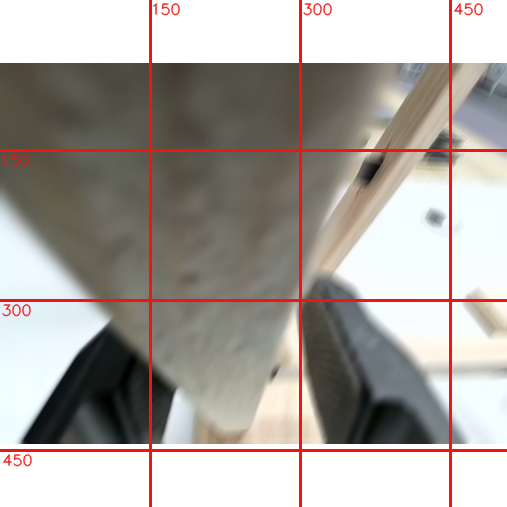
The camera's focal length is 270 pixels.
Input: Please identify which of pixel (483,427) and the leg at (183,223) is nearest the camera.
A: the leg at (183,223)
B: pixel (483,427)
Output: A
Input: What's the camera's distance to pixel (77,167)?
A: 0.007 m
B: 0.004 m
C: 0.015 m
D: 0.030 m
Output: D
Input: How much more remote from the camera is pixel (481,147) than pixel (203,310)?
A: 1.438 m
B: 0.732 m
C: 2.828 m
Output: B
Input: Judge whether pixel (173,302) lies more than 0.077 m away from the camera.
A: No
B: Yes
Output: A
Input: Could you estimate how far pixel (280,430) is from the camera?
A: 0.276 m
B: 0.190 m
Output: B
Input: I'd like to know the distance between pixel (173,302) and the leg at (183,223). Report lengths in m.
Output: 0.016 m
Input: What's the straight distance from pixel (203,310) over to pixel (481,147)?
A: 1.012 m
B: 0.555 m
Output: A
